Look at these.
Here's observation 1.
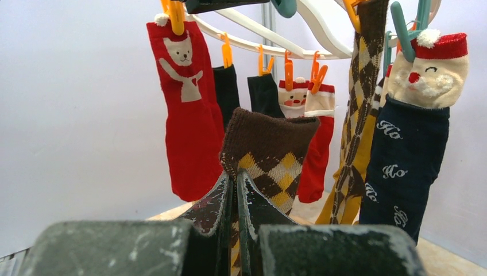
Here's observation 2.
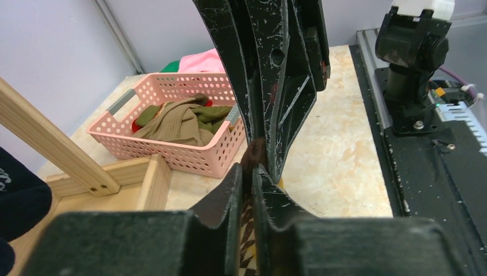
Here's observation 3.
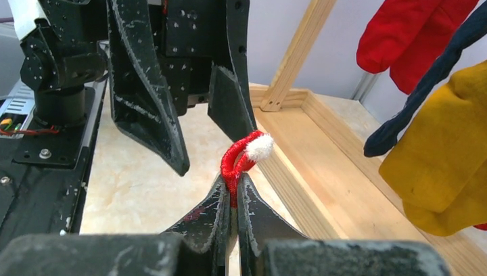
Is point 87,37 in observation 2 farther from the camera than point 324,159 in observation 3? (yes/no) yes
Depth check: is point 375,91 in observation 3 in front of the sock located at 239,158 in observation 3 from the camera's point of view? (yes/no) no
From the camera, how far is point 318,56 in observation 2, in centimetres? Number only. 16.8
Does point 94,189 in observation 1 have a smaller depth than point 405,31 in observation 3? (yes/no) no
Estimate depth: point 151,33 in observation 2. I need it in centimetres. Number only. 80.1
